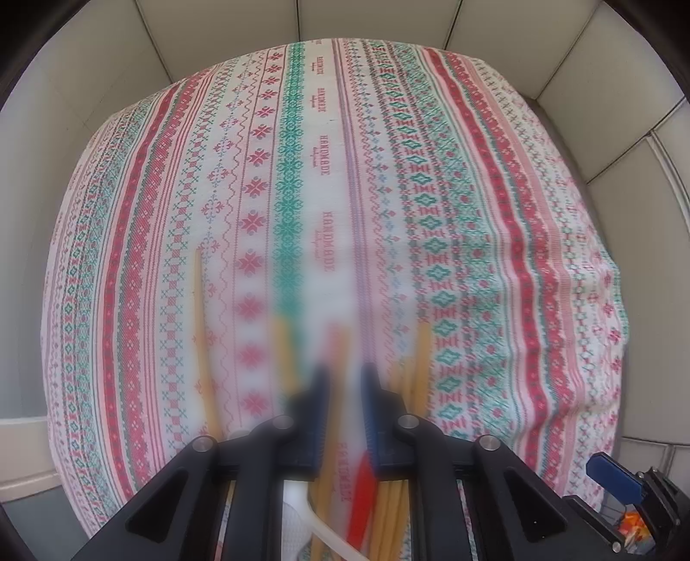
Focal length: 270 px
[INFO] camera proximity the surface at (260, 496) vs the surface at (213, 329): surface at (260, 496)
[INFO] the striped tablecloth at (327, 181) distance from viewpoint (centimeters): 16.5
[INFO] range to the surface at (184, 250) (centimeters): 15.3
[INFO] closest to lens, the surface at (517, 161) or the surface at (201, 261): surface at (201, 261)
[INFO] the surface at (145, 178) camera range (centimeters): 16.2
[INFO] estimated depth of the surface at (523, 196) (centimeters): 17.1
